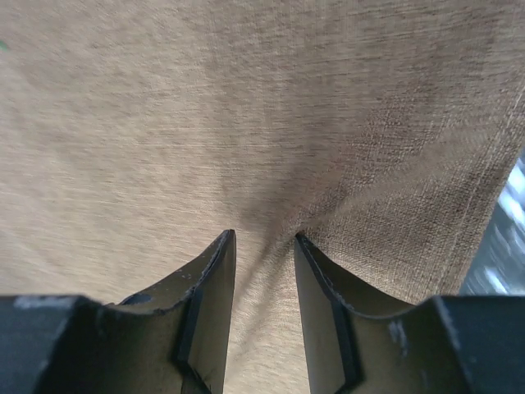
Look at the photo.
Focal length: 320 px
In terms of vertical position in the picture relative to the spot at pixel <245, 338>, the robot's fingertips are further up.
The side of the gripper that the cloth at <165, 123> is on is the left.
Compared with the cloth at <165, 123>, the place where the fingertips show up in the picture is lower.
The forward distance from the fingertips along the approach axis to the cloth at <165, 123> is 0.042 m.
